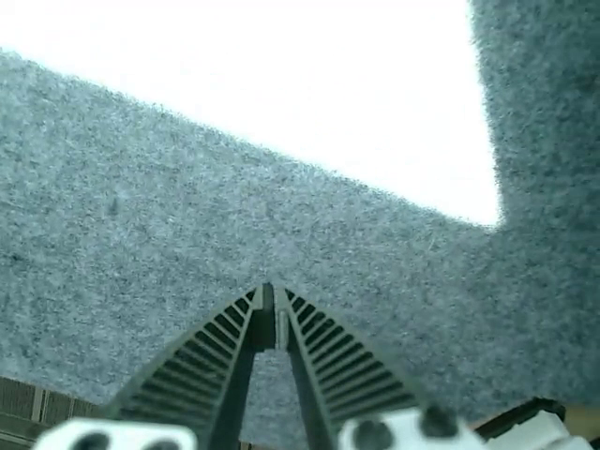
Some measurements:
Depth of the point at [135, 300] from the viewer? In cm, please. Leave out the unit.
21.5
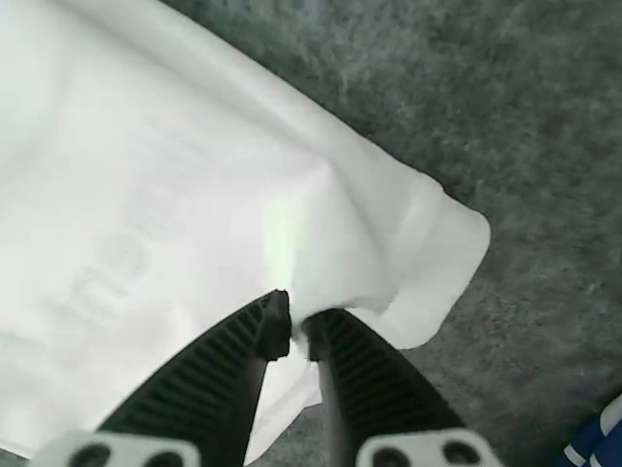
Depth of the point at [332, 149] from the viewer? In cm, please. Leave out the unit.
11.6
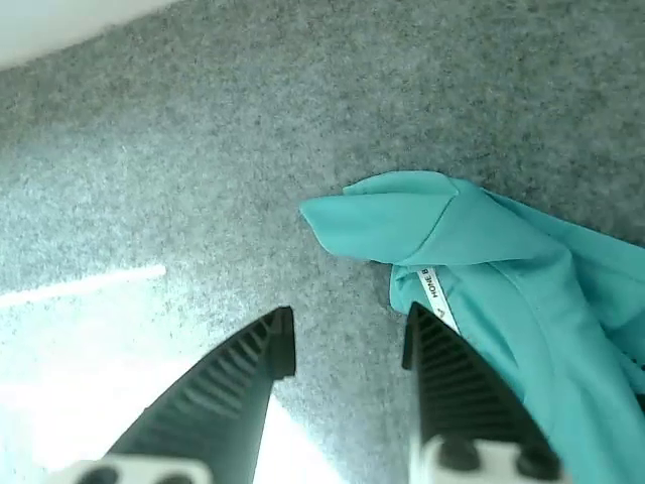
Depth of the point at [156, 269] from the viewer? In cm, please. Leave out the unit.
35.2
